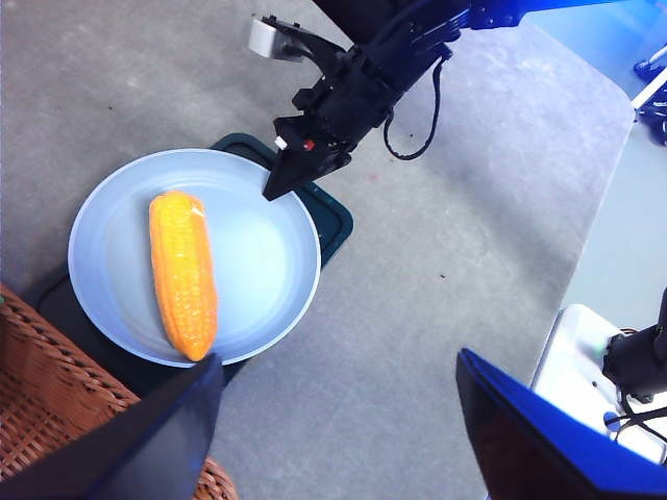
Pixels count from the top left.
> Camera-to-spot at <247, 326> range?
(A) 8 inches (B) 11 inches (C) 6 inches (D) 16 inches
D
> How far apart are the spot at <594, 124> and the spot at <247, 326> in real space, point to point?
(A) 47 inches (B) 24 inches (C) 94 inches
B
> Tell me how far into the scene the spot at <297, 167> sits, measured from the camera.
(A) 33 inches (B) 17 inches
B
